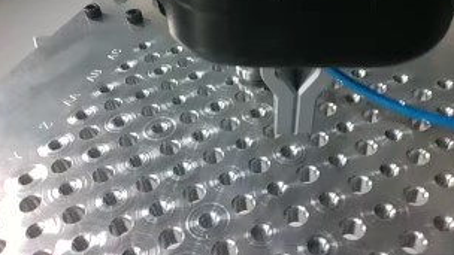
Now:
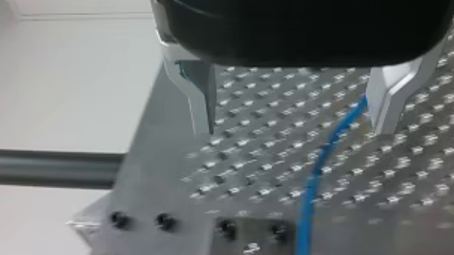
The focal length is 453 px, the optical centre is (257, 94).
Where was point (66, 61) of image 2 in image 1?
hidden
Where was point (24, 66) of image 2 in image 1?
hidden
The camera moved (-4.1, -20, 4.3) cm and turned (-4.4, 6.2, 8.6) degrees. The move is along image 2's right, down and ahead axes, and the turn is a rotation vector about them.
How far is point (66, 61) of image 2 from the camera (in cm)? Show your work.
Match in image 1: hidden, so can't triangulate
Estimated depth: about 152.8 cm
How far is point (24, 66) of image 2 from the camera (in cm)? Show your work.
Match in image 1: hidden, so can't triangulate
Estimated depth: about 153.6 cm
